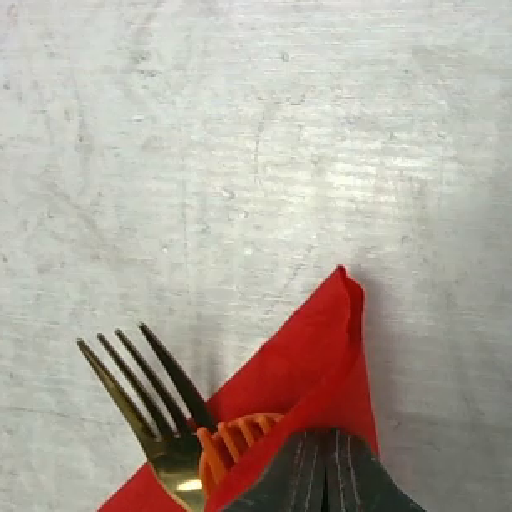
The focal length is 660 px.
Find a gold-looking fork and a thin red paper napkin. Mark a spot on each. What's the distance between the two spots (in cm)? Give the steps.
Gold-looking fork: pixel (169, 442), depth: about 17.4 cm
Thin red paper napkin: pixel (307, 375), depth: about 16.1 cm
Offset across the image: about 4.1 cm
Depth offset = 17.4 - 16.1 = 1.3 cm
Distance = sqrt(offset across the image^2 + depth offset^2) = sqrt(4.1^2 + 1.3^2) = 4.3 cm
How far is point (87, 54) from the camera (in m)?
0.168
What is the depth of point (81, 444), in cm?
19.0
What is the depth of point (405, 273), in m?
0.160
